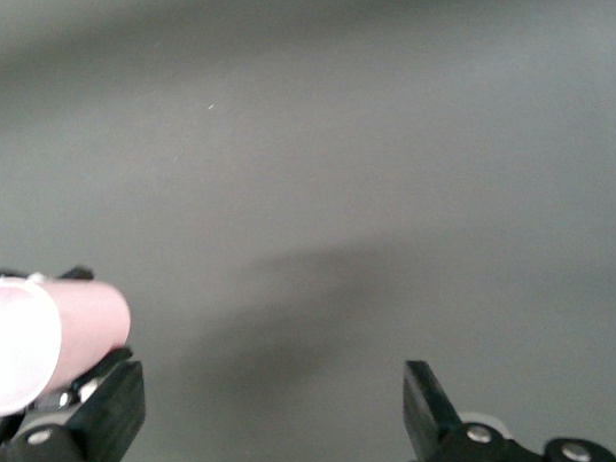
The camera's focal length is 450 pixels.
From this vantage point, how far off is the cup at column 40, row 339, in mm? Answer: 266 millimetres
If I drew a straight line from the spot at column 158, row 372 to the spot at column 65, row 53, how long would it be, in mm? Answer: 467 millimetres
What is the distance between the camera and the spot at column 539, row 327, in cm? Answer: 56.2 centimetres
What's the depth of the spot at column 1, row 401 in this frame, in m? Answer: 0.251 metres
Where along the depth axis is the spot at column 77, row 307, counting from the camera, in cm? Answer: 27.7 centimetres
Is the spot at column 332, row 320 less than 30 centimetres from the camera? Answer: no
